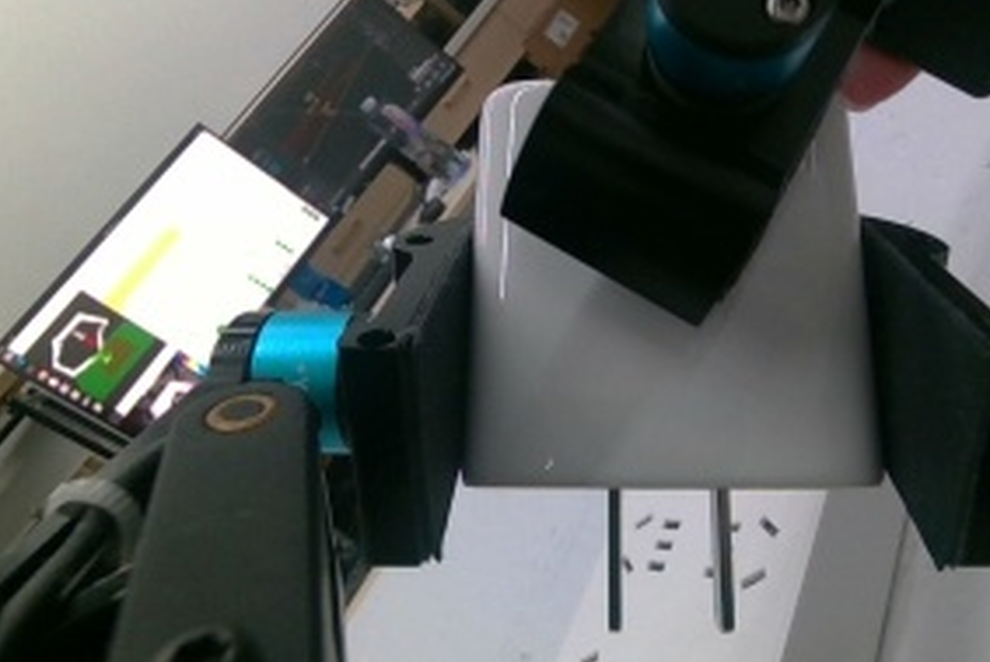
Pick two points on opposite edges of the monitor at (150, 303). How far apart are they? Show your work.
Actual size ~ 60.5 cm
Opposite edges: (58, 403), (267, 177)
Apparent size = sqrt((267 - 58)**2 + (403 - 177)**2) = 308 px
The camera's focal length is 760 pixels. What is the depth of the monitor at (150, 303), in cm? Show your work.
Distance = focal length * actual size / apparent size = 760 * 60.5 / 308 = 149.3 cm
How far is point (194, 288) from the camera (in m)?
1.59
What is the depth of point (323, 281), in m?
1.85
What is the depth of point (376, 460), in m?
0.07
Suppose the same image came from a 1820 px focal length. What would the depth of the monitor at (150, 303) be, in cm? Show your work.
Distance = focal length * actual size / apparent size = 1820 * 60.5 / 308 = 357.5 cm
